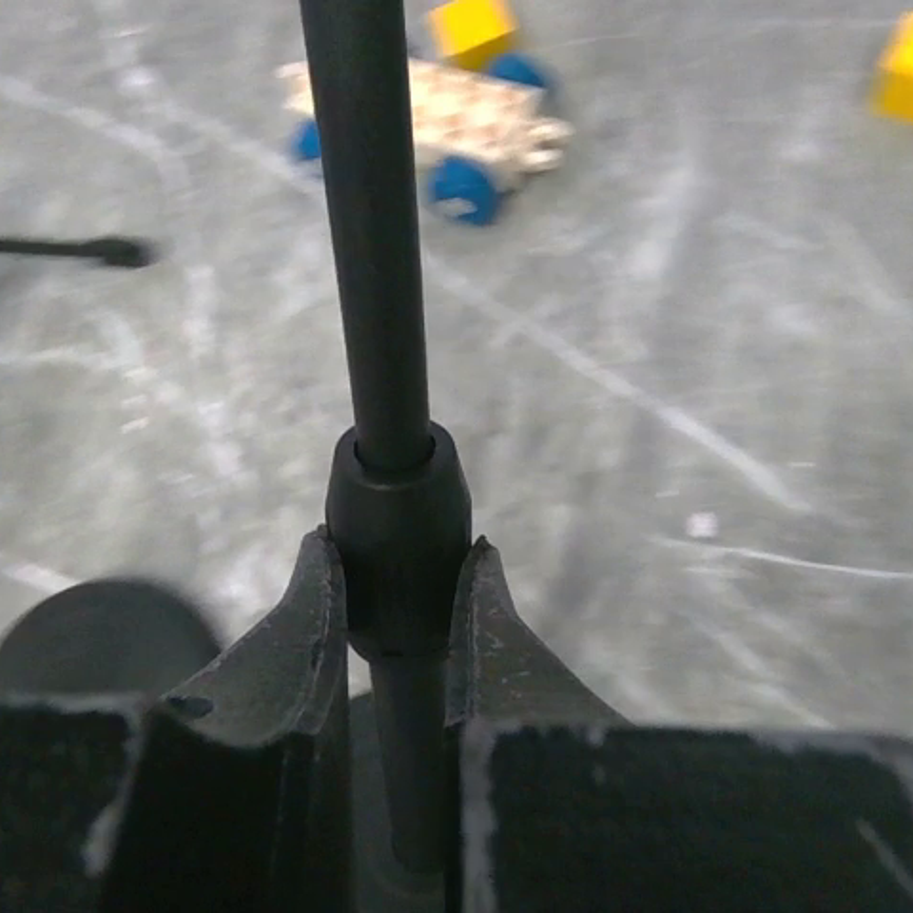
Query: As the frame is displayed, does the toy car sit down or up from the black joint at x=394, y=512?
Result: up
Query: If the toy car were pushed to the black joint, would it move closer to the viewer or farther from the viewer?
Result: closer
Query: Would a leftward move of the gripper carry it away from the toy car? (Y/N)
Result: Y
